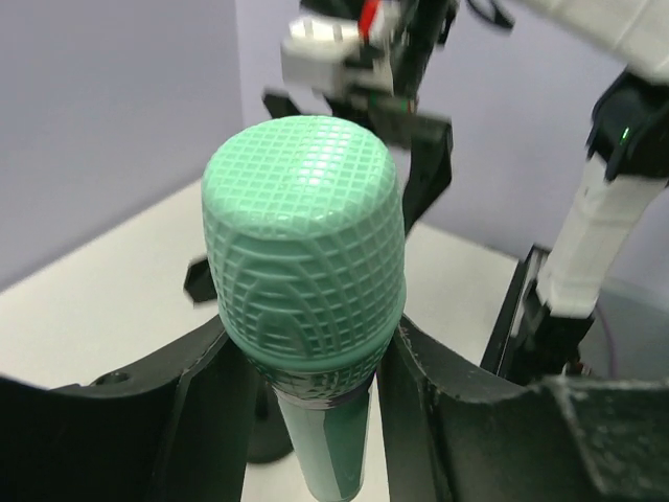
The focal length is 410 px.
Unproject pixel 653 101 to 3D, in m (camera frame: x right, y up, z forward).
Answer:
(0.274, 0.131, 0.346)

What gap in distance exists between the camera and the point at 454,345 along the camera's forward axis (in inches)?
24.66

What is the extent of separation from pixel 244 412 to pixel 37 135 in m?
0.69

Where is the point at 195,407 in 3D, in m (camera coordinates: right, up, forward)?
(-0.026, -0.029, 0.078)

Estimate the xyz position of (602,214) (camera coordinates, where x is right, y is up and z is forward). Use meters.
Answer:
(0.276, 0.042, 0.415)

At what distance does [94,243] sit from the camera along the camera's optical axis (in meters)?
0.73

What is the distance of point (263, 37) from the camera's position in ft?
2.88

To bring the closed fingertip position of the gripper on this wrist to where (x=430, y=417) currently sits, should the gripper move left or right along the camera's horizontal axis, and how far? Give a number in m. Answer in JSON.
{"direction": "right", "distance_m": 0.020}

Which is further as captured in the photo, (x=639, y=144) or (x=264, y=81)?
(x=264, y=81)

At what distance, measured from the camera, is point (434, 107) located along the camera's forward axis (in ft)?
2.56

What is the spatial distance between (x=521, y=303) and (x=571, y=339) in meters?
0.18

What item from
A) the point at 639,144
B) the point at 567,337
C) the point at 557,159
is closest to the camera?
the point at 639,144

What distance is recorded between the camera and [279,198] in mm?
74

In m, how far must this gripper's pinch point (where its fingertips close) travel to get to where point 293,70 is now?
0.17

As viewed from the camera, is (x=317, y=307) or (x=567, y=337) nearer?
(x=317, y=307)

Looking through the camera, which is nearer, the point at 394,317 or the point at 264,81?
the point at 394,317

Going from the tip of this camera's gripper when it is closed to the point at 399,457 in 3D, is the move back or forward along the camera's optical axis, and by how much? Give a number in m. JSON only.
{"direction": "back", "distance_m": 0.057}

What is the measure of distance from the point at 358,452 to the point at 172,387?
11.5cm

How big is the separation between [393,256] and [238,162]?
1.49 inches

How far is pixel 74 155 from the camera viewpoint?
2.238 feet

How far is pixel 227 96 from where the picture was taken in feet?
3.12

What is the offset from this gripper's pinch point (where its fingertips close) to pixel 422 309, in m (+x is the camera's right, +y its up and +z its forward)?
(0.154, -0.071, 0.529)

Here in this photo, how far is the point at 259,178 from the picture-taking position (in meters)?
0.08

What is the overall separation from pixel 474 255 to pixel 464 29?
1.304 ft

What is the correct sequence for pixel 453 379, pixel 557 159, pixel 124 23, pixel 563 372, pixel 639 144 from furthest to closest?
pixel 557 159 > pixel 124 23 > pixel 563 372 > pixel 639 144 > pixel 453 379

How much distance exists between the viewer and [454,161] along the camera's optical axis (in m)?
0.82

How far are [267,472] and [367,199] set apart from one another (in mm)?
479
